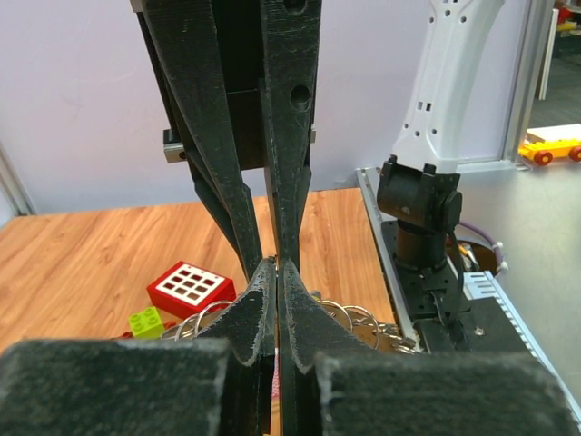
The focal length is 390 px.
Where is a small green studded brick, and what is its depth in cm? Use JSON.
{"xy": [145, 322], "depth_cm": 43.3}
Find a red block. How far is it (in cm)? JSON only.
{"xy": [188, 288], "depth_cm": 49.4}
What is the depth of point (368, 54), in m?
0.69
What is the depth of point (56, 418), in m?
0.03
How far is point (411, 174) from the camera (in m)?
0.44
